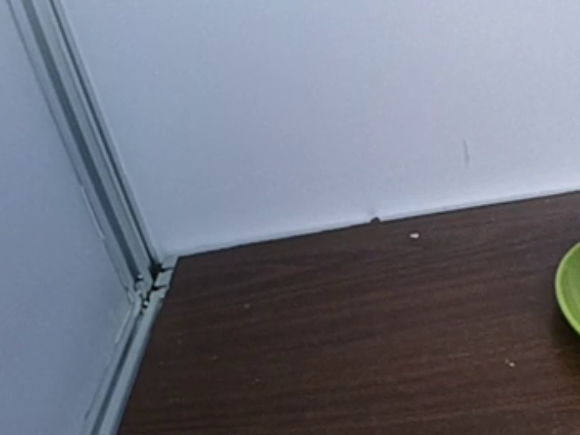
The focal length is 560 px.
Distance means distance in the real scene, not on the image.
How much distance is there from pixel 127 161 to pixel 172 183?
4.6 centimetres

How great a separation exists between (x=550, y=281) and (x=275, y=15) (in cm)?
28.9

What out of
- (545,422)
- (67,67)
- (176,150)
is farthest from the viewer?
(176,150)

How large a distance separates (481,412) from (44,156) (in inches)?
14.02

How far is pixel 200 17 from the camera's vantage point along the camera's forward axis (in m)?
0.438

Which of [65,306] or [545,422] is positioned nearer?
[545,422]

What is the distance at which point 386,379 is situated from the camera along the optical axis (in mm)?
305

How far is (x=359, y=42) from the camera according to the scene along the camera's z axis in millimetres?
442

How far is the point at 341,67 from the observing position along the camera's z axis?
0.451 meters

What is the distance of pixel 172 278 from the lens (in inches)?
18.42

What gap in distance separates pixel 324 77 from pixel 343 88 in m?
0.018

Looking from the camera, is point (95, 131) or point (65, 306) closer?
point (65, 306)

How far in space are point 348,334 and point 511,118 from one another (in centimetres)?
25.0

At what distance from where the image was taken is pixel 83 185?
0.462m

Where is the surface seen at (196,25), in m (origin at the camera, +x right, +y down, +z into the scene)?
(-0.073, -0.159, 0.440)

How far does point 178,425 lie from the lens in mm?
304

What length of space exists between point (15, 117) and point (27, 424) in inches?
8.75

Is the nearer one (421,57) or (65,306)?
(65,306)

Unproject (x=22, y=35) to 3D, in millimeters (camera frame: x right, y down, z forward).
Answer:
(-212, -155, 405)

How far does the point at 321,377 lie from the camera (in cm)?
31.8

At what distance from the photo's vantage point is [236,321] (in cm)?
38.7

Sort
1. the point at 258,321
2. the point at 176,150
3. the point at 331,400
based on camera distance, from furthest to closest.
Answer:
the point at 176,150 → the point at 258,321 → the point at 331,400

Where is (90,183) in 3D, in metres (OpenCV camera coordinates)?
(-0.174, -0.033, 0.470)
